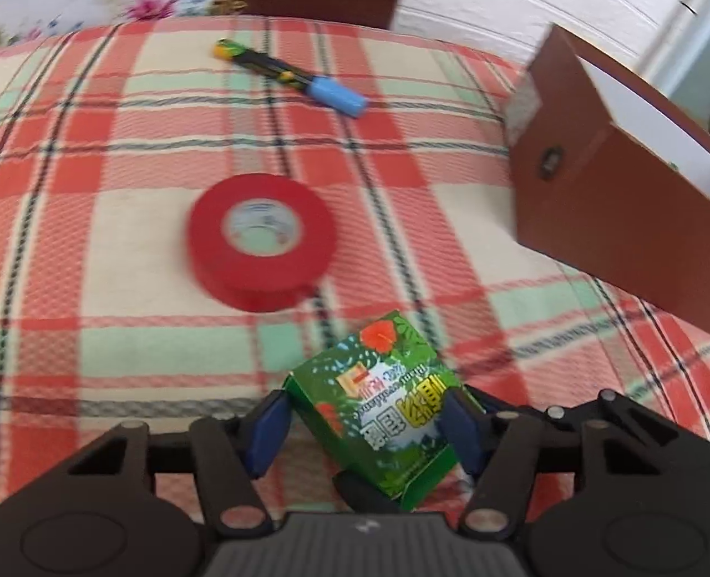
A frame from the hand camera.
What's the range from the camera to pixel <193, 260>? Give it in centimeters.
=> approximately 17.4cm
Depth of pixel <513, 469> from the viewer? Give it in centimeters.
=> approximately 7.2cm
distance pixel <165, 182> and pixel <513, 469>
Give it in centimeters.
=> approximately 21.8cm
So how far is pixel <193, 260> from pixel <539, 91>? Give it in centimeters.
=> approximately 27.7cm
